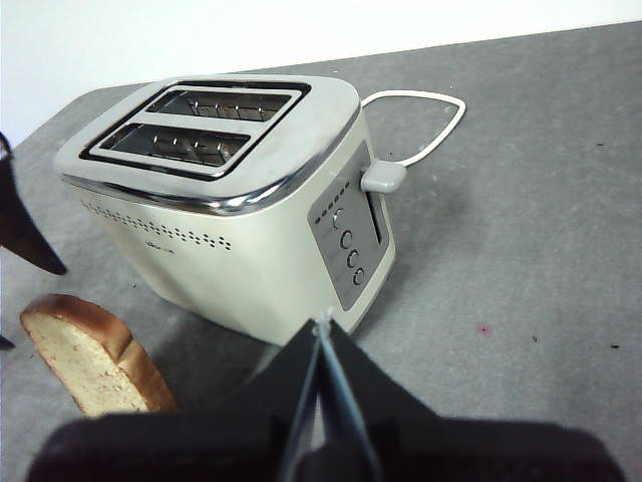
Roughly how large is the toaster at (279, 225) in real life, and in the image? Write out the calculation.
Real size ≈ 27.8 cm
Endpoints: (166, 81), (356, 323)
Size in pixels = sqrt((356 - 166)^2 + (323 - 81)^2) = 308 px
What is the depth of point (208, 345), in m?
0.422
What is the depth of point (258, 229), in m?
0.271
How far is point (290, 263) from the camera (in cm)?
29.3
